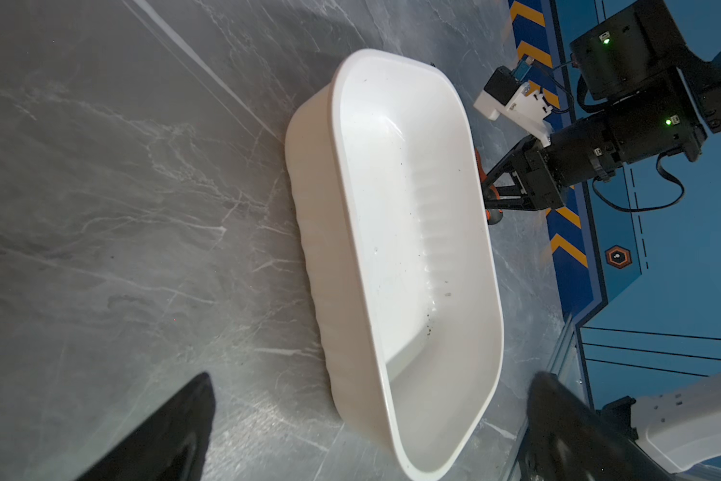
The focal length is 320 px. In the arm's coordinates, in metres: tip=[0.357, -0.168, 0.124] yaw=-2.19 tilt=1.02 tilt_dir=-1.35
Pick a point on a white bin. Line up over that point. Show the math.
White bin: pixel (309, 222)
Where the gripper would land: (213, 347)
Gap right in the picture ≈ 0.041 m
Gap up in the picture ≈ 0.063 m
Picture right, in the arm's axes = (cos(yaw), sin(yaw)) = (cos(-2.19), sin(-2.19)) = (-0.580, -0.814)
Picture up, in the arm's axes = (-sin(yaw), cos(yaw)) = (0.814, -0.580)
Move = gap right × picture right + gap up × picture up = 0.041 × (-0.580, -0.814) + 0.063 × (0.814, -0.580) = (0.028, -0.070) m
New position = tip + move = (0.357, -0.168) + (0.028, -0.070) = (0.385, -0.238) m
Distance to move = √(0.028² + (-0.070)²) = 0.075 m
Lined up before the move (within 0.02 m)? 0.075 ≥ 0.02, so no
